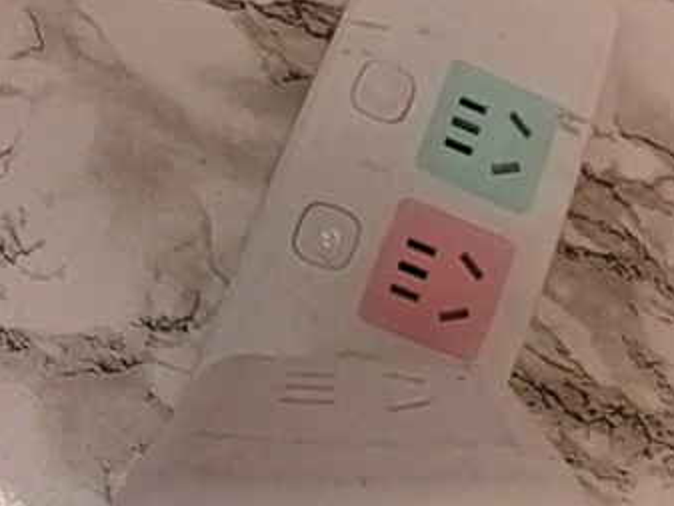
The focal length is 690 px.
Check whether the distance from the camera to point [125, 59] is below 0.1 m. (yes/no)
No.
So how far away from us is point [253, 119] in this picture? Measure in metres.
0.207 m.
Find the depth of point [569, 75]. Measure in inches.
7.4 in.
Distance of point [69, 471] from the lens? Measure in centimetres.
19.1 cm.
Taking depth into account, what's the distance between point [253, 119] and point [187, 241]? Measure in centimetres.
4.2 cm.
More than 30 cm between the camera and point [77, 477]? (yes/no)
No.
